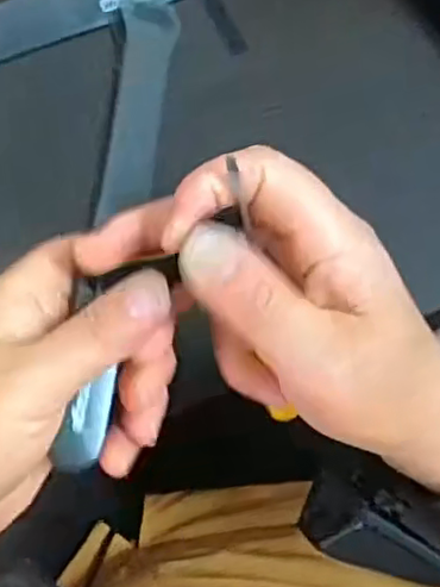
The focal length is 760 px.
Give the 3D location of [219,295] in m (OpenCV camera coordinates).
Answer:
(0.000, 0.001, 0.243)

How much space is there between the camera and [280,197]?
0.817 ft

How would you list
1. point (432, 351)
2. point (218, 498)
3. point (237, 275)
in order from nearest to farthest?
point (237, 275) → point (432, 351) → point (218, 498)

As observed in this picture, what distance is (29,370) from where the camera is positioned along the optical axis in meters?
0.251

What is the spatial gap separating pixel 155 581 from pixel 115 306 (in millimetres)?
171

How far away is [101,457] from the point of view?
276 mm

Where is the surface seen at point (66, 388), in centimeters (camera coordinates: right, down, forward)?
(-5.3, 3.3, 25.7)

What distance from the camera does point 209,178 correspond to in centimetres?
24.6

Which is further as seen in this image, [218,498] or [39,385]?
[218,498]

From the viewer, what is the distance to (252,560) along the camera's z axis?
0.386 meters

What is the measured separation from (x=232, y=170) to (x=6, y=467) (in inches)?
4.89

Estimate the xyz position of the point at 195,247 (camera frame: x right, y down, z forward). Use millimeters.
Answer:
(-8, -15, 241)

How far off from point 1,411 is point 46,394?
0.016m

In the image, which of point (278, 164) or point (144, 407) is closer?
point (278, 164)

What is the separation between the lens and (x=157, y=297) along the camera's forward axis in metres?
0.262

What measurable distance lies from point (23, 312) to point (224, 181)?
3.42 inches

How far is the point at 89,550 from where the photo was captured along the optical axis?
0.425 meters

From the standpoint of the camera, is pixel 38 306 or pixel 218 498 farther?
pixel 218 498

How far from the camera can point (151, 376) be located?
0.277 meters

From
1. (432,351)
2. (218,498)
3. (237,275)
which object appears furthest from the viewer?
(218,498)

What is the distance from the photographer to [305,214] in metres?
0.249

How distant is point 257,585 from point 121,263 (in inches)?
7.34
